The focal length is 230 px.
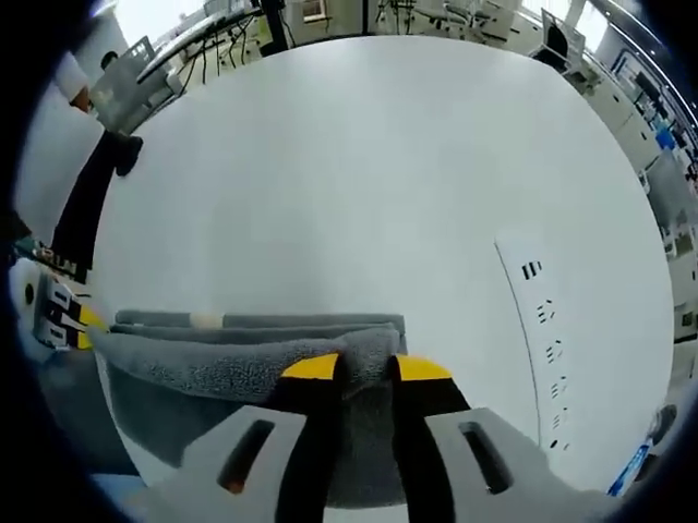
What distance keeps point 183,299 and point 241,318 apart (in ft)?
0.234

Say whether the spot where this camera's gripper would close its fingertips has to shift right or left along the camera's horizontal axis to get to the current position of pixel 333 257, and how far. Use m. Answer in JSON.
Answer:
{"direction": "left", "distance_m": 0.031}

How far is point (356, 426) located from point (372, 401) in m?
0.022

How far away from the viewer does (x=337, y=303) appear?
16.5 centimetres

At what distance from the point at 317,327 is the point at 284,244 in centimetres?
7.1

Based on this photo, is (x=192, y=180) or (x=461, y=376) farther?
(x=192, y=180)

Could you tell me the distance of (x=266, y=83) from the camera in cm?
25.6

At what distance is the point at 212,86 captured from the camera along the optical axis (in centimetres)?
27.7

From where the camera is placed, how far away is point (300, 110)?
0.228 metres

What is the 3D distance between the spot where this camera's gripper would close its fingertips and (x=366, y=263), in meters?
0.067

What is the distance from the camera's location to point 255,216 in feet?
0.617

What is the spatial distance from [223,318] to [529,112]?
18.53 inches

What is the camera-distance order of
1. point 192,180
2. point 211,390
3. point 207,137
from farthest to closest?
point 207,137 → point 192,180 → point 211,390

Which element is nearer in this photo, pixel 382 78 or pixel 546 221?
pixel 546 221

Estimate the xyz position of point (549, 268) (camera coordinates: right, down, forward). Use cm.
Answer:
(18.1, 1.3, 16.5)

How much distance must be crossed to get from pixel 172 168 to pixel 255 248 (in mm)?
201

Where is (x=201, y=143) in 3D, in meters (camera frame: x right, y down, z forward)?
(-0.208, -0.148, 0.225)

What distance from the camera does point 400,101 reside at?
0.227 metres

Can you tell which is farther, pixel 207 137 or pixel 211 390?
pixel 207 137

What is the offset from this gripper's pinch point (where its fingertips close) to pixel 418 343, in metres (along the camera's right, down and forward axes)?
(0.031, 0.008, 0.027)

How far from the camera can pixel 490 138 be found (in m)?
0.210

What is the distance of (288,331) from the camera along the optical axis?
153 mm

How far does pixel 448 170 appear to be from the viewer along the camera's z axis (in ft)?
0.642

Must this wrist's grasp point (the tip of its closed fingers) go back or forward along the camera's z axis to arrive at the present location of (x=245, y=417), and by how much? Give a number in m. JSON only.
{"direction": "back", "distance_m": 0.075}

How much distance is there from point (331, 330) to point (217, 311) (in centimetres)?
10.0

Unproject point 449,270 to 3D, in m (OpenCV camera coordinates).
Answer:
(0.070, 0.012, 0.169)

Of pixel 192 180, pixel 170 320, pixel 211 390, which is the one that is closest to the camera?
pixel 211 390
